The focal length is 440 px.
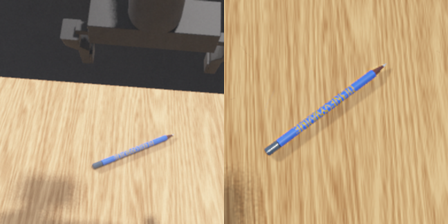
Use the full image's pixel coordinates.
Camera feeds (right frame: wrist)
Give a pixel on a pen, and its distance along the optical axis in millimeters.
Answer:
[322,110], 404 millimeters

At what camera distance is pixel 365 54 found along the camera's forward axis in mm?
429

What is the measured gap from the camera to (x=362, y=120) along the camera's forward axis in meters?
0.411

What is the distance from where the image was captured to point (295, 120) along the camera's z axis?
410 mm

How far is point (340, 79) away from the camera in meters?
0.422

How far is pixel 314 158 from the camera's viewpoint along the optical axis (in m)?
0.400

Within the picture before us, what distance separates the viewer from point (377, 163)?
0.400 metres
